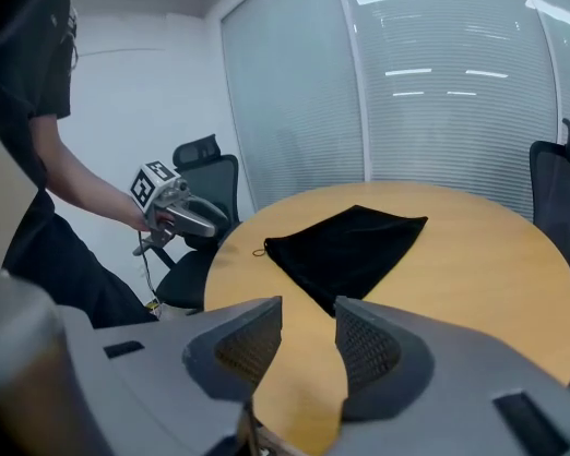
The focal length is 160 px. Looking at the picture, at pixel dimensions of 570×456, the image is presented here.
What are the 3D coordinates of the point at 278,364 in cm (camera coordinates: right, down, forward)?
(-1.2, 15.8, 16.3)

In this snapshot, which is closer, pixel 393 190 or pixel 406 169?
pixel 393 190

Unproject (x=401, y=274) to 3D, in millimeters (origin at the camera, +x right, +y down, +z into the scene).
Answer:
(192, 82, 231)

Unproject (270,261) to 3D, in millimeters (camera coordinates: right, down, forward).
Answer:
(-32, 70, 348)

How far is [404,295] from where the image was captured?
196mm

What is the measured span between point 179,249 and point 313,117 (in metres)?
1.391

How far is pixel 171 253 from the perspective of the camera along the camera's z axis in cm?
123.7

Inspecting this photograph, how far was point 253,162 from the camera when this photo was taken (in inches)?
51.88

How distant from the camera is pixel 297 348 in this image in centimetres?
17.7

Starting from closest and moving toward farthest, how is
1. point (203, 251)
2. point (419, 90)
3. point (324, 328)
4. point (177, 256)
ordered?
1. point (324, 328)
2. point (419, 90)
3. point (203, 251)
4. point (177, 256)

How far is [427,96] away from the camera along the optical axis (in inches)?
17.53

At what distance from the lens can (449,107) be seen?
15.89 inches

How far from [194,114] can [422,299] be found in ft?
5.310

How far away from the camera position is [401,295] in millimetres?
198

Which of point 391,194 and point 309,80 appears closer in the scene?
point 391,194

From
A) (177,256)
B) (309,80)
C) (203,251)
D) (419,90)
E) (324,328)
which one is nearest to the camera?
(324,328)

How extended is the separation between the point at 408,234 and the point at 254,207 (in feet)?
4.656

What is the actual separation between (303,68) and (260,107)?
1.376 ft

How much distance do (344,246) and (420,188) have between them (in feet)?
1.922

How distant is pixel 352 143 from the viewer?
0.797 meters

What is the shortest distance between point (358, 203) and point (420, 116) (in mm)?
573

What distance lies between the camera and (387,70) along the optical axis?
0.493 m
